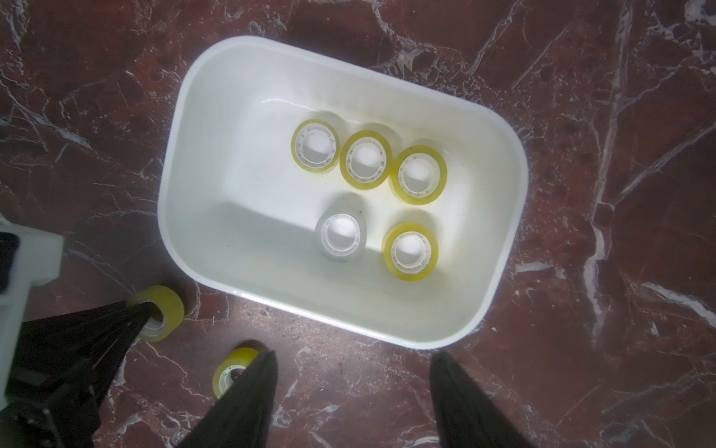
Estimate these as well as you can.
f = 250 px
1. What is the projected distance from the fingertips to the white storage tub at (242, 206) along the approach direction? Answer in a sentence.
The remaining forward travel before the fingers are even with the white storage tub at (242, 206) is 6.1in.
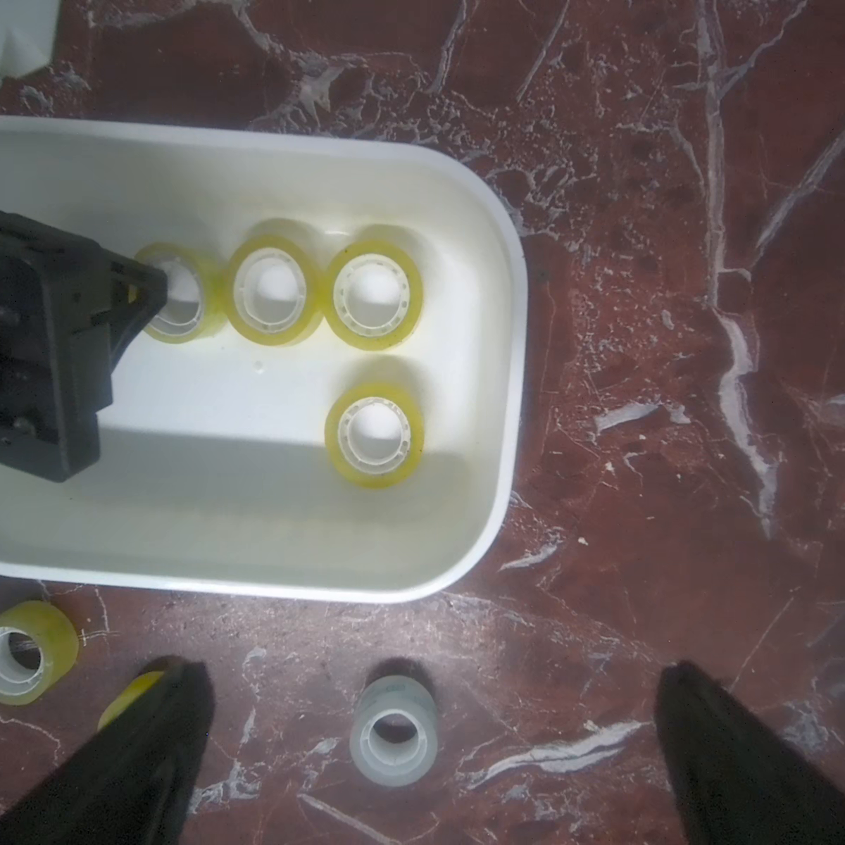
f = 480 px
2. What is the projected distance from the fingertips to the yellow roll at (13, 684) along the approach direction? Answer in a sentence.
The remaining forward travel before the fingers are even with the yellow roll at (13, 684) is 4.0in.
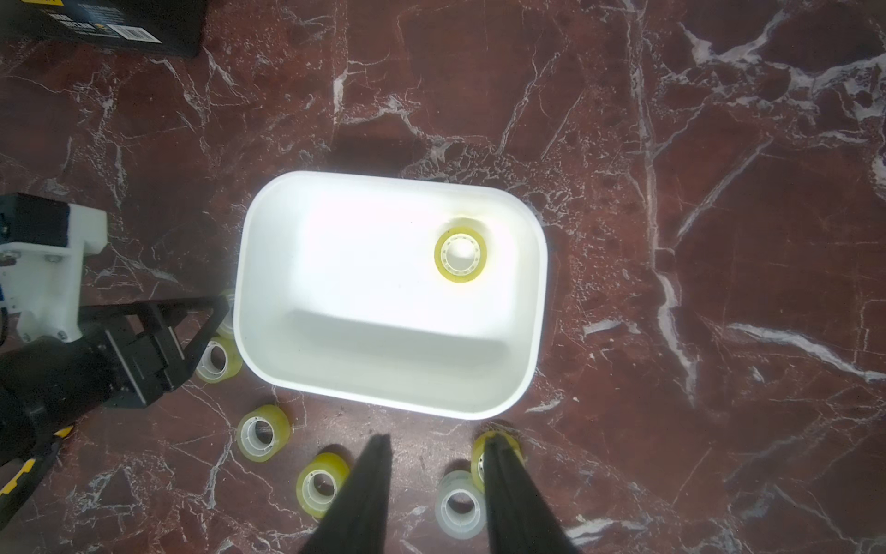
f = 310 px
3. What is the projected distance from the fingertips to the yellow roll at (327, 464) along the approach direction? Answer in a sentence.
The remaining forward travel before the fingers are even with the yellow roll at (327, 464) is 5.0in.
